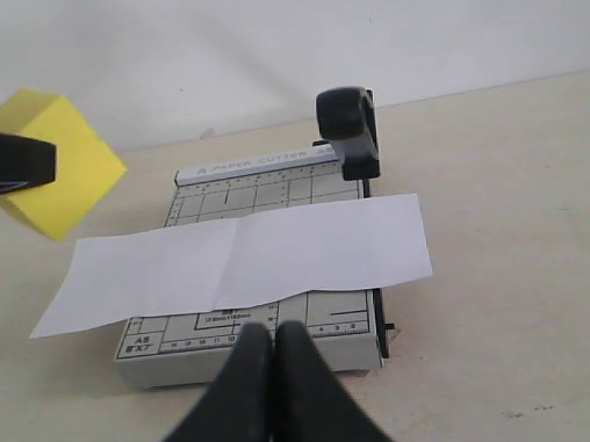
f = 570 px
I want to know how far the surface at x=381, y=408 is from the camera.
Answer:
The photo places the surface at x=381, y=408 at a depth of 14.2 in.
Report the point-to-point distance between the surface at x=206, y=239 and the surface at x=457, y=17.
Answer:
A straight line from the surface at x=206, y=239 to the surface at x=457, y=17 would be 13.5 in long.
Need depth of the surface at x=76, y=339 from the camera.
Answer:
The camera's distance to the surface at x=76, y=339 comes out to 18.4 in.
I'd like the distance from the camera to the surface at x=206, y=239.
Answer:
Looking through the camera, the surface at x=206, y=239 is about 18.4 in away.
